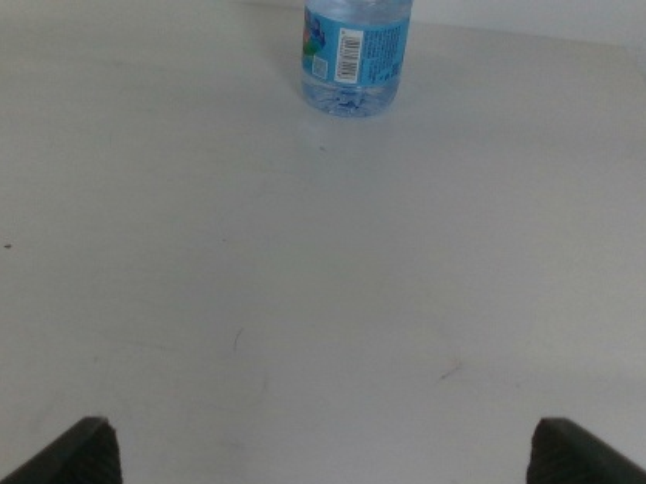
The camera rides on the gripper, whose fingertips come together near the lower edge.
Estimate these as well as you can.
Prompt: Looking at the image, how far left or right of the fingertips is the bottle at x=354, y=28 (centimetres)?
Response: 3.1 cm right

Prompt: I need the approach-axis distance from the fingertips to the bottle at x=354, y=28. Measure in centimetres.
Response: approx. 35.8 cm

